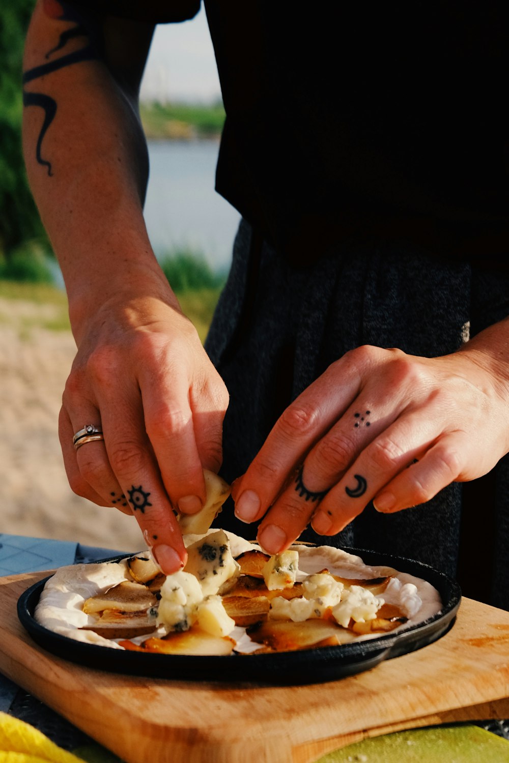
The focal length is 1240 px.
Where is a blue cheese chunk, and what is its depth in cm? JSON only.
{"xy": [212, 562], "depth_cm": 71.8}
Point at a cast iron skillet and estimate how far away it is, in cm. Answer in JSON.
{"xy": [261, 664], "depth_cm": 60.6}
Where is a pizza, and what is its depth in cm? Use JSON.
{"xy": [233, 599], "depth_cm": 71.5}
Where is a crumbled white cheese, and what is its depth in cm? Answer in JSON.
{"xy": [178, 601], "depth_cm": 66.0}
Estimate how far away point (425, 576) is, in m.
0.742
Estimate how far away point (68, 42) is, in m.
0.896
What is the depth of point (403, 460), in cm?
64.8
